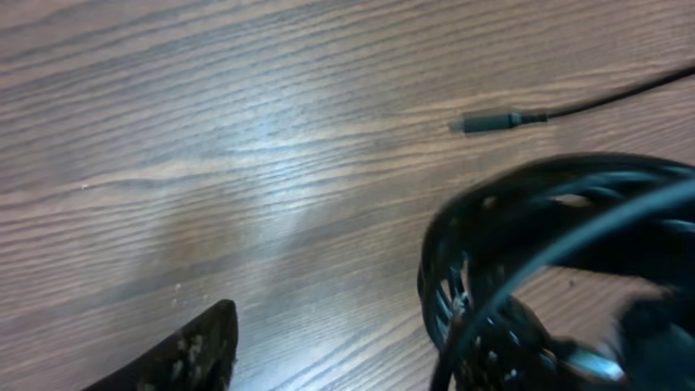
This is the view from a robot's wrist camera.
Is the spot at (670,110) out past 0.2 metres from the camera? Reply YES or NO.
YES
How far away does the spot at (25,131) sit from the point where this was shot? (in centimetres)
Around 21.7 centimetres
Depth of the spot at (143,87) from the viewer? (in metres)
Around 0.237 metres
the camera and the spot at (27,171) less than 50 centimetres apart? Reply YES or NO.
YES
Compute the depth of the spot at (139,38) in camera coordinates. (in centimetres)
Around 23.7 centimetres
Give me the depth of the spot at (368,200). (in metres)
Around 0.286 metres
